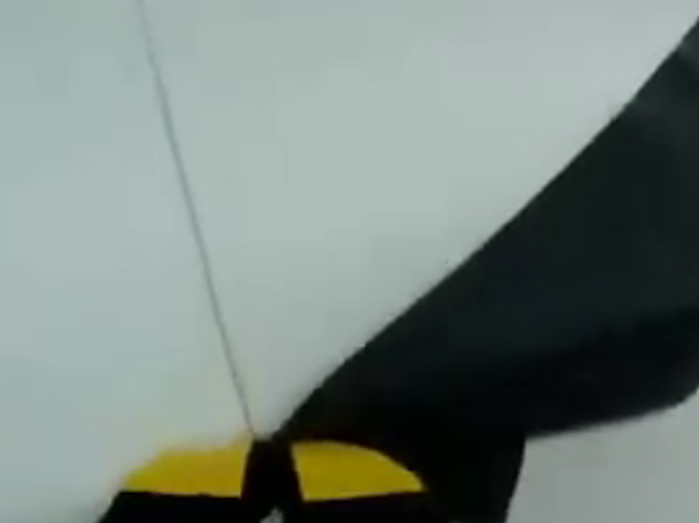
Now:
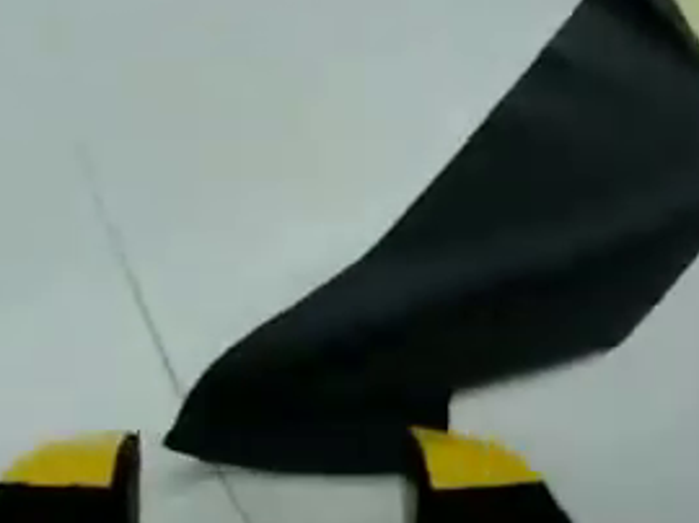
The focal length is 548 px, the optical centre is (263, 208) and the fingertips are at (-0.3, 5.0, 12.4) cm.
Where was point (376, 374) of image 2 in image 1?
[463, 403]
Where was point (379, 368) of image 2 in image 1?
[470, 394]
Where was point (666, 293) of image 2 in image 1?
out of view
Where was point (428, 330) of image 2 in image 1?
[524, 359]
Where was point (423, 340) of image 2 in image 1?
[514, 369]
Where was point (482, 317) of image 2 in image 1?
[574, 352]
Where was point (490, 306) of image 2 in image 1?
[583, 342]
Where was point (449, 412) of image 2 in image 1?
[523, 455]
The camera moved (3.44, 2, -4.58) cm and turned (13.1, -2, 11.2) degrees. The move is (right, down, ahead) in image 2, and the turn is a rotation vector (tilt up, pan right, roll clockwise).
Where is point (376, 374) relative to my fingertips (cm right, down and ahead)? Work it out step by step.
In image 1: (463, 403)
Lens distortion: too large to triangulate
Depth by eye ≈ 16.0 cm
Right of the camera ≈ 3.5 cm
Down from the camera ≈ 5.1 cm
From the fingertips = (right, down, depth) − fingertips = (3.5, 5.1, 16.0) − (-0.3, 5.0, 12.4) = (3.8, 0.1, 3.6) cm
Between the fingers? no
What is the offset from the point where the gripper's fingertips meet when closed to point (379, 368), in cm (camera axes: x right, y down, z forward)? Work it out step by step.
In image 1: (470, 394)
Lens distortion: too large to triangulate
Depth by eye ≈ 16.1 cm
Right of the camera ≈ 3.6 cm
Down from the camera ≈ 4.9 cm
From the fingertips = (right, down, depth) − fingertips = (3.6, 4.9, 16.1) − (-0.3, 5.0, 12.4) = (3.9, -0.1, 3.7) cm
Between the fingers? no
